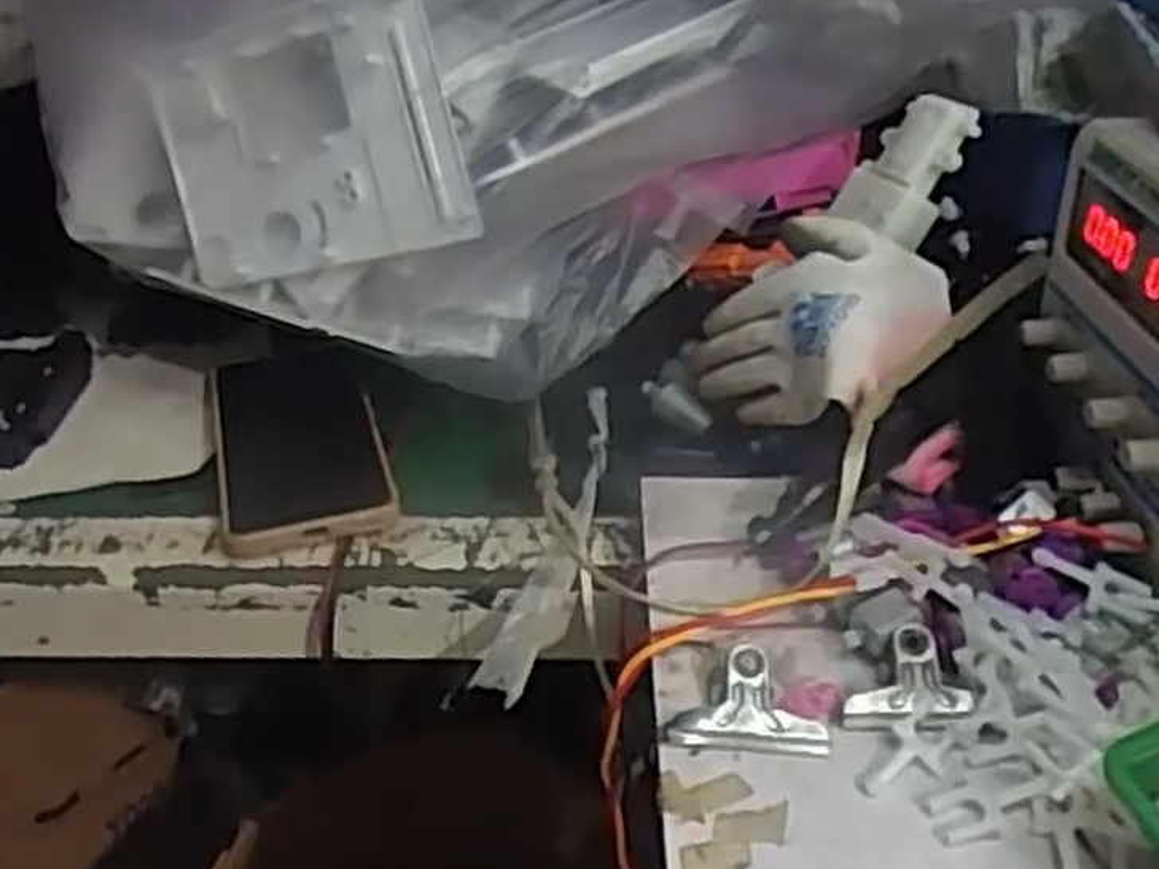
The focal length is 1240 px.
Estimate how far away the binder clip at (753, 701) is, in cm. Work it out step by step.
Endpoints: (663, 727), (830, 738)
Actual size ≈ 5.9 cm
Apparent size = √((830 − 663)² + (738 − 727)²) = 167 px
Depth = focal length × actual size ÷ apparent size = 1240 × 5.9 ÷ 167 = 43.8 cm
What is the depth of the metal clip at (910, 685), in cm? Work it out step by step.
Endpoints: (842, 706), (974, 706)
Actual size ≈ 4.7 cm
Apparent size = 974 − 842 = 132 px
Depth = focal length × actual size ÷ apparent size = 1240 × 4.7 ÷ 132 = 44.2 cm
